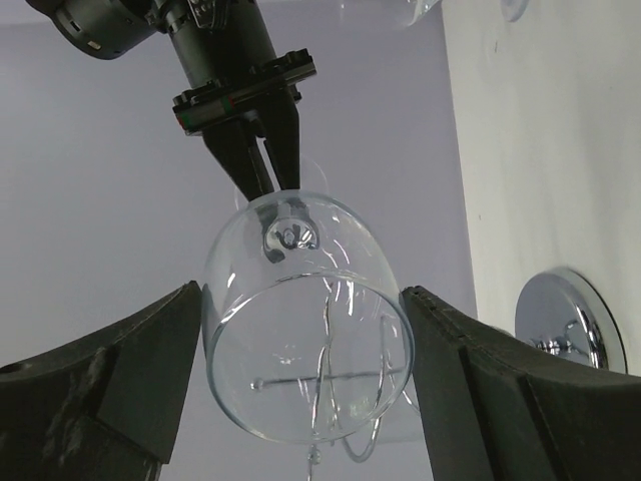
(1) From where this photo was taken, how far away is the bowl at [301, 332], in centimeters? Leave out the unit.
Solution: 12.7
